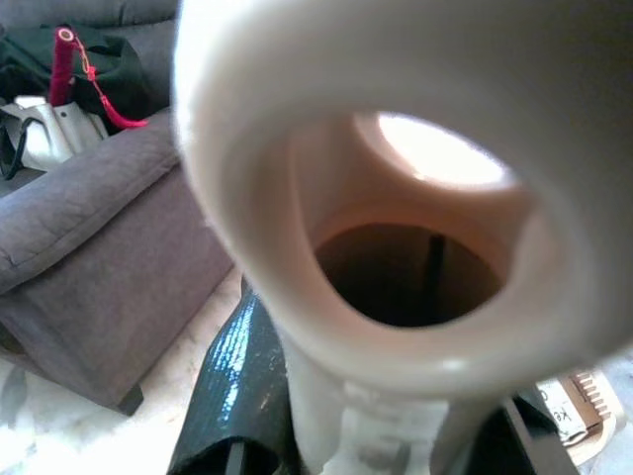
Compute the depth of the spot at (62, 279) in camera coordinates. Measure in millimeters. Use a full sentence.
From the viewpoint of this photo, the spot at (62, 279) is 631 millimeters away.
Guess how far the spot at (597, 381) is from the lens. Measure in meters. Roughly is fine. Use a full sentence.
From where the picture was taken, the spot at (597, 381) is about 0.48 meters away.
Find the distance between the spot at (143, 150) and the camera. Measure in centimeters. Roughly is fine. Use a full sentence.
The camera is separated from the spot at (143, 150) by 78 centimeters.
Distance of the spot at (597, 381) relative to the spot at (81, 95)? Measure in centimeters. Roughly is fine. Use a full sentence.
The spot at (597, 381) lies at a distance from the spot at (81, 95) of about 101 centimeters.
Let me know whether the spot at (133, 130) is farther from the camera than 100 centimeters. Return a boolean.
False
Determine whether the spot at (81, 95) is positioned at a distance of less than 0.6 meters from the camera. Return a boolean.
False
